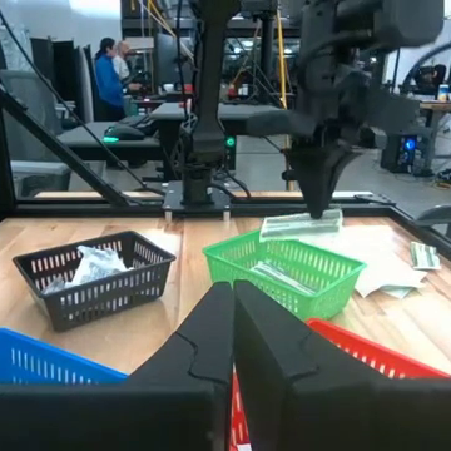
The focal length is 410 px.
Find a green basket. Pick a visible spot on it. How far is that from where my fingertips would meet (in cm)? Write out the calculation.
Where the fingertips would meet: at (237, 296), depth ≈ 10.9 cm
Green basket: at (326, 271), depth ≈ 47.7 cm
Forward = object depth - fingertip depth = 47.7 - 10.9 = 36.8 cm
Right of the fingertips ≈ 14.0 cm
Down from the fingertips ≈ 3.3 cm
Total distance = sqrt(forward^2 + right^2 + down^2) = sqrt(36.8^2 + 14.0^2 + 3.3^2) = 39.5 cm
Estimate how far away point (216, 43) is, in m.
0.63
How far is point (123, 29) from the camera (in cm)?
362.0
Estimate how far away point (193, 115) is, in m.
0.69
